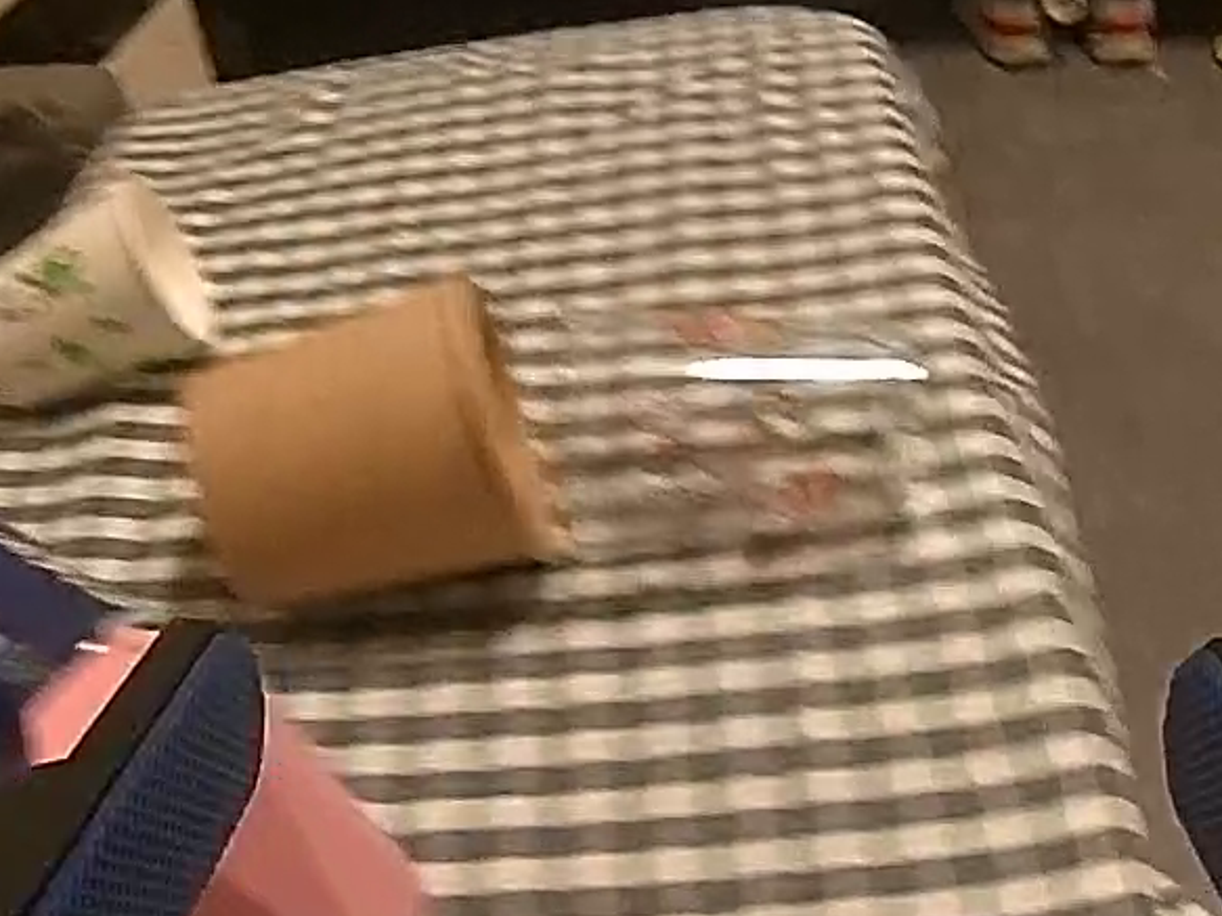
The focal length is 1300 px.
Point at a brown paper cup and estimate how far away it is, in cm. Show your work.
Location: (363, 455)
Edge pixels: (317, 327), (402, 584)
Size in the image = sqrt((402 - 317)**2 + (584 - 327)**2) = 271 px
Actual size ~ 7.4 cm
Depth = focal length * actual size / size in the image = 1300 * 7.4 / 271 = 35.5 cm
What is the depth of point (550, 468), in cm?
40.3
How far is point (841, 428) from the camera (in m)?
0.341
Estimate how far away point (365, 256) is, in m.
0.510
